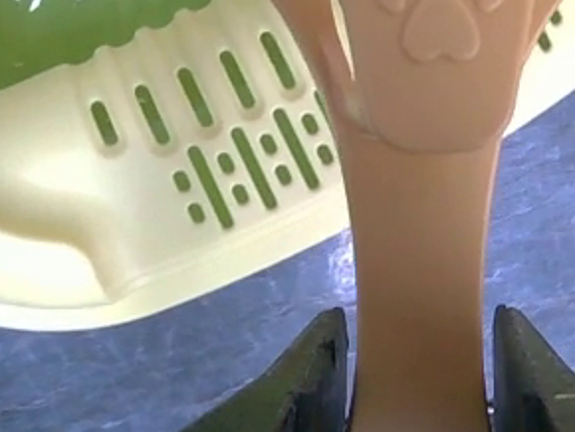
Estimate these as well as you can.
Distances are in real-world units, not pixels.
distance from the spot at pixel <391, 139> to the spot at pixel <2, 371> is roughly 27.8 cm
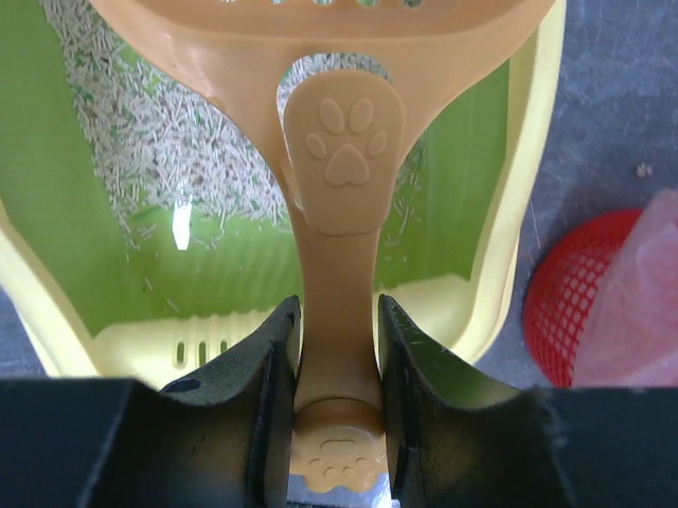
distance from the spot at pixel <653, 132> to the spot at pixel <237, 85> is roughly 38.1 cm
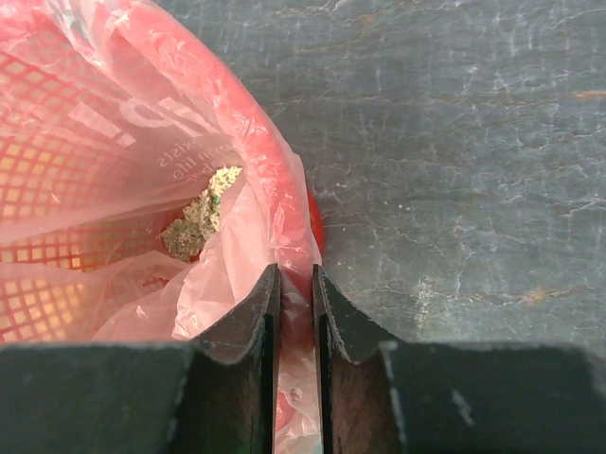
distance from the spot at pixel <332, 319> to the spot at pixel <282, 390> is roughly 5.5 cm
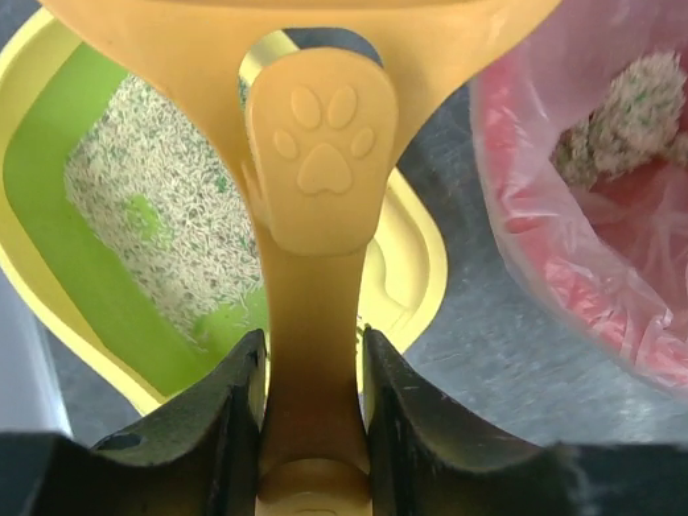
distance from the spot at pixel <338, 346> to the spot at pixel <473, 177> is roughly 34.8 cm
